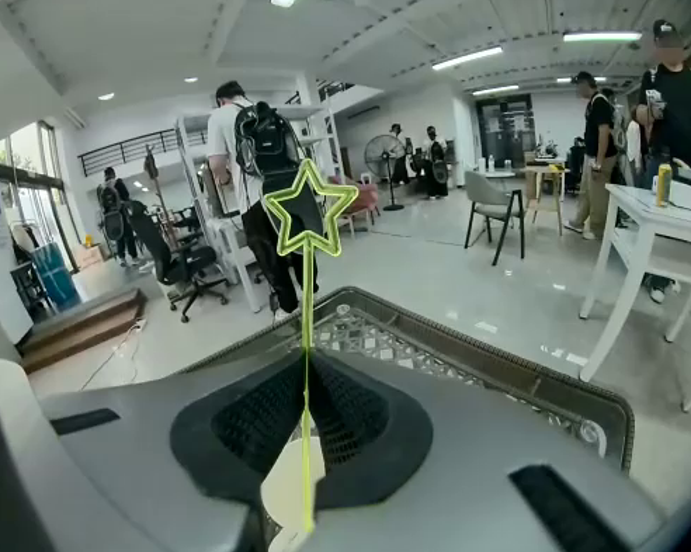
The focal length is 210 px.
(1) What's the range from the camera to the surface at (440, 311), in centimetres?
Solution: 135 centimetres
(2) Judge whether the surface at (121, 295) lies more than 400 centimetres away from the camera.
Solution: no
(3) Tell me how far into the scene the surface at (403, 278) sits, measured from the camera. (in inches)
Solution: 69 inches
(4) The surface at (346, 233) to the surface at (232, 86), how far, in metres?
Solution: 2.26 metres
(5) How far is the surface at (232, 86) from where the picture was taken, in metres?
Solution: 0.87 metres
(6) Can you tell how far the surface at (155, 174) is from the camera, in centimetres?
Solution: 146 centimetres
